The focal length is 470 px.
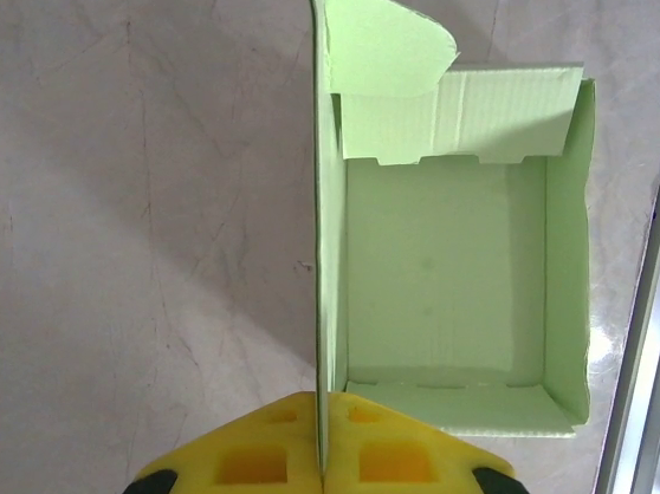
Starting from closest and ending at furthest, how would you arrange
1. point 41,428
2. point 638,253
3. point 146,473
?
point 146,473 → point 638,253 → point 41,428

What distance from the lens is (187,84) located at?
23.9 cm

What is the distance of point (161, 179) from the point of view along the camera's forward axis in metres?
0.243

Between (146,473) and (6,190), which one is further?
(6,190)

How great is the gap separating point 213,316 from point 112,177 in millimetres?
92

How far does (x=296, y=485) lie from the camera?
6.0 centimetres

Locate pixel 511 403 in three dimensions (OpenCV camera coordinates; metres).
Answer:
(0.084, 0.073, 0.217)

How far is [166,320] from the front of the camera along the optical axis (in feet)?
0.814

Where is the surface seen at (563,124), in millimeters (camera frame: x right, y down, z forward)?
(97, -51, 194)

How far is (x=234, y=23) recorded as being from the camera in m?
0.236

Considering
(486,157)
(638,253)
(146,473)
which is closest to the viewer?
(146,473)

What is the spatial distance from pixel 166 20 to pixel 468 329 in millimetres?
222

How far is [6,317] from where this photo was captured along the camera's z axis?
253mm

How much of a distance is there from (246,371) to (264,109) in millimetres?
138

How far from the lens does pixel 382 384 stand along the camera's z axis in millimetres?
237

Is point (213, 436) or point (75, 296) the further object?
point (75, 296)

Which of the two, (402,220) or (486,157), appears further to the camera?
(402,220)

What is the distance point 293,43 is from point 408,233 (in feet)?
0.371

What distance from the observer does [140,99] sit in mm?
241

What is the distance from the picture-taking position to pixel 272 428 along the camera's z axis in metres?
0.075

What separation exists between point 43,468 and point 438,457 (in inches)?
10.99

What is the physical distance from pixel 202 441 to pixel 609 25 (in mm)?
259

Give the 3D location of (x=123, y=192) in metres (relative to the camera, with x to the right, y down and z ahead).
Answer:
(-0.111, -0.029, 0.245)
